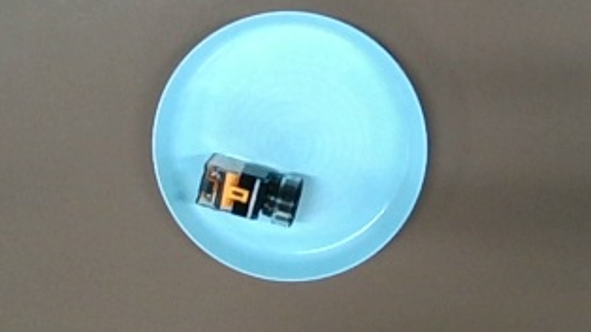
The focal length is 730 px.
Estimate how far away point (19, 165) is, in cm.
52.0
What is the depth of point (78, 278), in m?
0.53
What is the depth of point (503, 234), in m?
0.51
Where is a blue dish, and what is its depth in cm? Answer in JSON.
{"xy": [288, 91], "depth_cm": 50.0}
